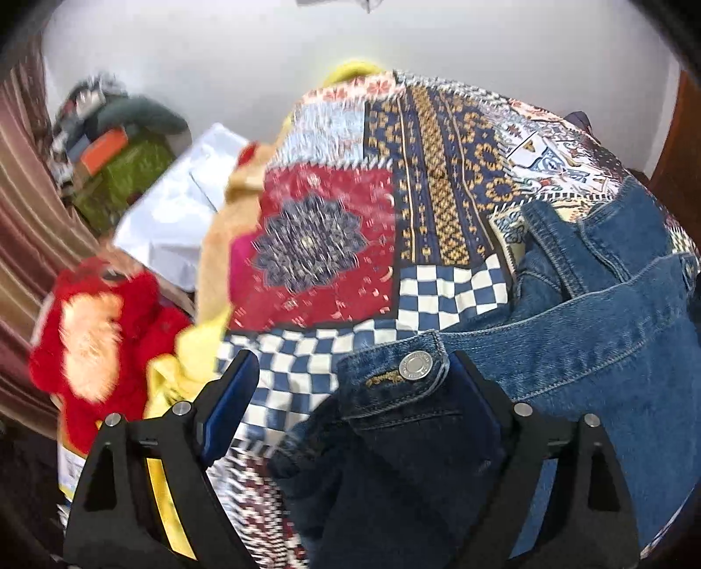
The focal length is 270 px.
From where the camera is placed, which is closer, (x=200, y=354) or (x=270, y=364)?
(x=270, y=364)

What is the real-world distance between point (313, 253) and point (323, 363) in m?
0.127

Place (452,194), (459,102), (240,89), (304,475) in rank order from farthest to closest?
(240,89) → (459,102) → (452,194) → (304,475)

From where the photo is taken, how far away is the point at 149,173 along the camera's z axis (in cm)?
94.0

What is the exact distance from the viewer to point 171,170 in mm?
531

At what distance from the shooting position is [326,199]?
28.9cm

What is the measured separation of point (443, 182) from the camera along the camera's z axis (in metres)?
0.278

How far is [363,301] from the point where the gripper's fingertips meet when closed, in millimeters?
77

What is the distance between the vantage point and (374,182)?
0.295 m

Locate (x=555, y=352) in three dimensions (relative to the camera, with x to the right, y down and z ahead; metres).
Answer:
(0.114, 0.040, 0.115)

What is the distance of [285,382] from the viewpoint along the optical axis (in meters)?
0.176

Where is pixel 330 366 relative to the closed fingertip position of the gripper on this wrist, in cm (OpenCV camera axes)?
(-1.4, 2.1, 4.2)

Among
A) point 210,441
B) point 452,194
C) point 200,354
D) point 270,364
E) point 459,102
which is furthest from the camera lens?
point 459,102

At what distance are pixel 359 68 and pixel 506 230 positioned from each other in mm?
1072

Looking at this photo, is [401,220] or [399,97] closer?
[401,220]

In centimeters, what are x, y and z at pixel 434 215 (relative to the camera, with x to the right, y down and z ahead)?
(8.4, -6.7, 25.6)

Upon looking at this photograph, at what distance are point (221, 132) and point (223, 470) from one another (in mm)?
659

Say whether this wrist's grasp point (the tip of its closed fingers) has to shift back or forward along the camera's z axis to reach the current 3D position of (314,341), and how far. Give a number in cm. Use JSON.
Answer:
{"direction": "forward", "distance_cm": 5.9}

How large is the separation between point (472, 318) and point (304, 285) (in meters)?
0.154

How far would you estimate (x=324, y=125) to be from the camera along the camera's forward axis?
12.94 inches

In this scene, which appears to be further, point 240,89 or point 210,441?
point 240,89

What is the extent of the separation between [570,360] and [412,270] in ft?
0.444

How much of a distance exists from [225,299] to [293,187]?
0.482 feet

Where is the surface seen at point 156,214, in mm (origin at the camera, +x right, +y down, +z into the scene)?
(-410, -143, 446)

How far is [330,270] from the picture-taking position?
257 millimetres

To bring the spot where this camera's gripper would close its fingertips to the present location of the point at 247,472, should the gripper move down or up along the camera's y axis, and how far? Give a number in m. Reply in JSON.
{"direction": "down", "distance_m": 0.100}

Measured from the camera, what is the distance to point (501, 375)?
12.5 centimetres
